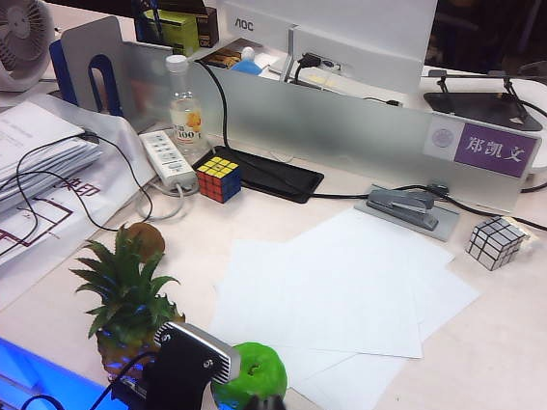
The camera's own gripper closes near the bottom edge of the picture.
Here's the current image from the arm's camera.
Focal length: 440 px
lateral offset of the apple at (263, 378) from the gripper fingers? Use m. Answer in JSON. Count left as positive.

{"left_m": 0.039}

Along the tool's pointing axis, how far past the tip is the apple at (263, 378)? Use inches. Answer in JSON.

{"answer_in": 9.3}

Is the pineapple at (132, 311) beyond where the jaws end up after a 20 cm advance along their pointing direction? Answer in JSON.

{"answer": true}

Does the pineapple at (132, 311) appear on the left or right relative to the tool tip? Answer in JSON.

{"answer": "left"}

